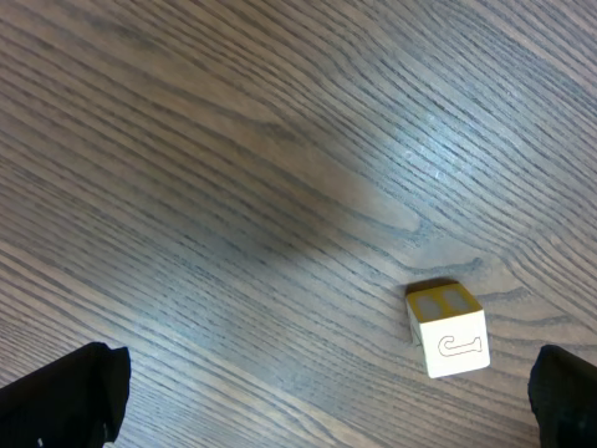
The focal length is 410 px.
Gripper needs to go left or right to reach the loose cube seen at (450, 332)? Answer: right
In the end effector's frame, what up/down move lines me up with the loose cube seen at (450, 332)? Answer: down by 52 millimeters
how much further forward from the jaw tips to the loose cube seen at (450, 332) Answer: about 71 millimeters
